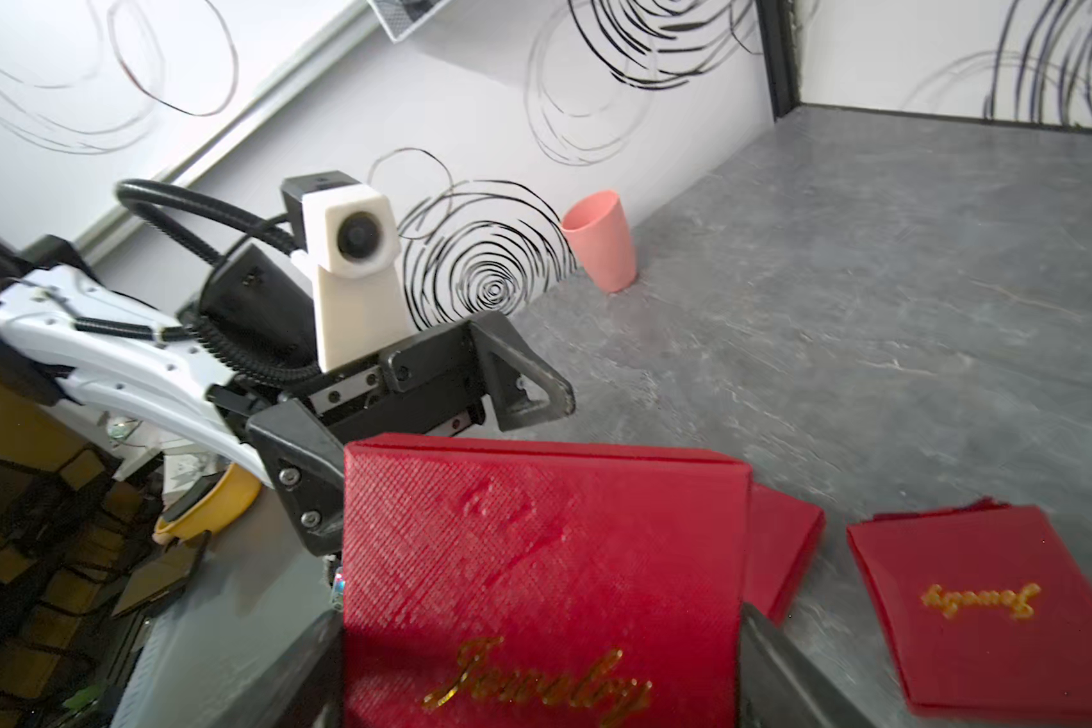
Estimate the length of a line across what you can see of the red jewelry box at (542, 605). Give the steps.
Physical span: about 7.6 cm
Edges: (345, 601), (741, 611)
Apparent span = sqrt((741 - 345)^2 + (611 - 601)^2) = 396 px
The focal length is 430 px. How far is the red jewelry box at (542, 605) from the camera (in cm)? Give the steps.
Depth = focal length * physical span / apparent span = 430 * 7.6 / 396 = 8.3 cm
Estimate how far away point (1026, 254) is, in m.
0.338
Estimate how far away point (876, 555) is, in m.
0.240
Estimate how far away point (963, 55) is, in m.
0.465
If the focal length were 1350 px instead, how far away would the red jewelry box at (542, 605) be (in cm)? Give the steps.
Depth = focal length * physical span / apparent span = 1350 * 7.6 / 396 = 25.9 cm
